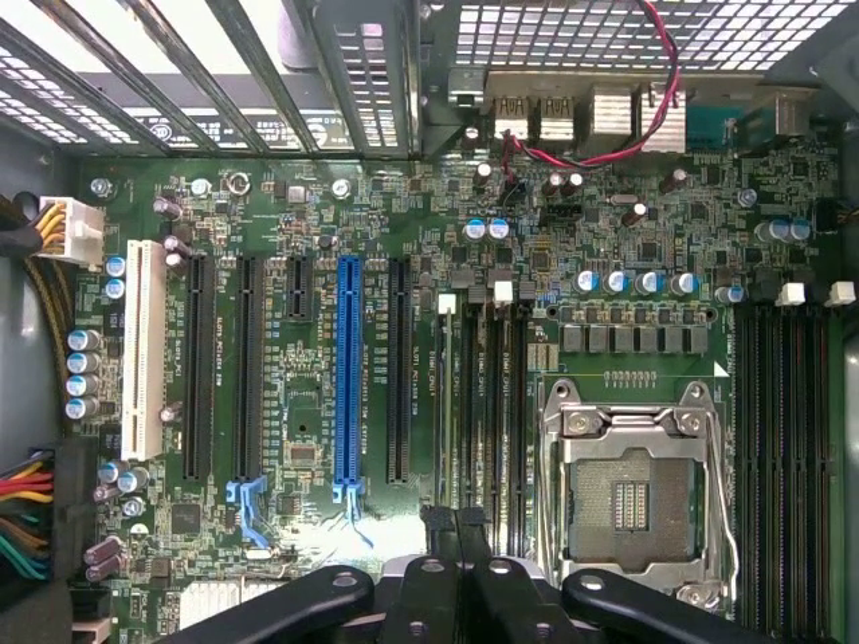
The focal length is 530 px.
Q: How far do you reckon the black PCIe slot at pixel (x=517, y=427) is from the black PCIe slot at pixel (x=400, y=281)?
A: 76 mm
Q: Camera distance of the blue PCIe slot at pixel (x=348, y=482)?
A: 206 mm
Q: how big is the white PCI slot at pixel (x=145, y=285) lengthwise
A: 84 mm
